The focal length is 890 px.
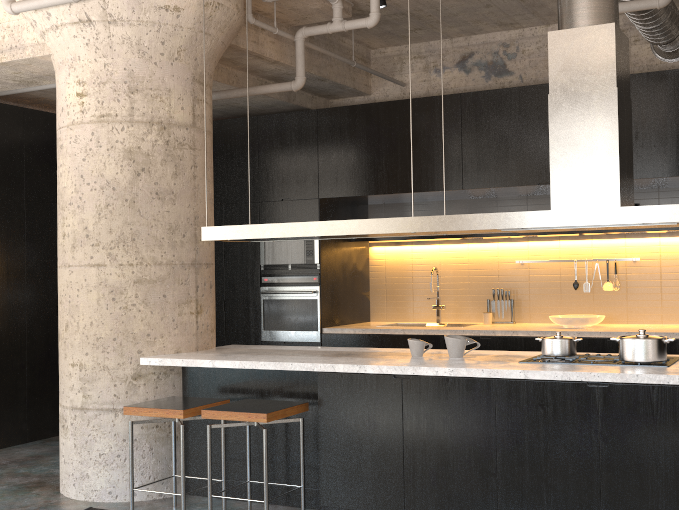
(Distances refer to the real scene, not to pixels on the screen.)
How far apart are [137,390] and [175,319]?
523 millimetres

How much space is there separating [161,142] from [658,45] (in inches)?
164

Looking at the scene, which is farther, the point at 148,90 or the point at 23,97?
the point at 23,97

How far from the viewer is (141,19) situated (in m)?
5.89

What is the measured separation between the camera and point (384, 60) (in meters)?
9.20

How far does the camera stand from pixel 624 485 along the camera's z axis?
4315mm

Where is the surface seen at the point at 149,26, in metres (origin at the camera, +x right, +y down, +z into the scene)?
(-1.25, -1.51, 5.93)

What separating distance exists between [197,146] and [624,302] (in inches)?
163

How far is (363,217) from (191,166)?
3229 mm

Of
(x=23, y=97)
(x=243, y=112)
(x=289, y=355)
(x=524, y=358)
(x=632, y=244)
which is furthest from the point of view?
(x=243, y=112)

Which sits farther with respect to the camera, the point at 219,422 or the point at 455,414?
the point at 219,422

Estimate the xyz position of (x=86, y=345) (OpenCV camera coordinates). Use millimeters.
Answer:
(-1670, 599, 5997)

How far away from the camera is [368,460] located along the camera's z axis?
501 cm

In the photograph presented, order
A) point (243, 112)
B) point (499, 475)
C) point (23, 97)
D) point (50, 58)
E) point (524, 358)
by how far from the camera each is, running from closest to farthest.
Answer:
1. point (499, 475)
2. point (524, 358)
3. point (50, 58)
4. point (23, 97)
5. point (243, 112)

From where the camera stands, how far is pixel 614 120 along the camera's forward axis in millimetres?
4628

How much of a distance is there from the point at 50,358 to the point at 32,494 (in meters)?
2.35

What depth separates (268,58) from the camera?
7.65 metres

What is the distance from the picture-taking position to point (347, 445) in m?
5.08

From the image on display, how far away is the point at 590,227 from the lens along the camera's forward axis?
4709 millimetres

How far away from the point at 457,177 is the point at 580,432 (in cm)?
364

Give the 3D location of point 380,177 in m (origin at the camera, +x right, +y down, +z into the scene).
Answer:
(0.38, -0.71, 8.06)

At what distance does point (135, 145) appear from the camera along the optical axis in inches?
235

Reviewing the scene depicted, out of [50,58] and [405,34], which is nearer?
[50,58]
